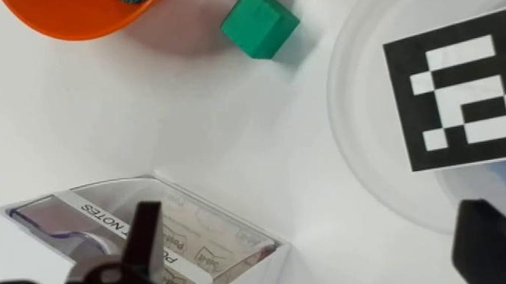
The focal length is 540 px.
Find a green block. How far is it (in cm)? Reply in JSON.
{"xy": [259, 24], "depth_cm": 31.4}
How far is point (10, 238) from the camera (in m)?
0.27
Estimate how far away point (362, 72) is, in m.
0.24
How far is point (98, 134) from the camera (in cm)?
41.9
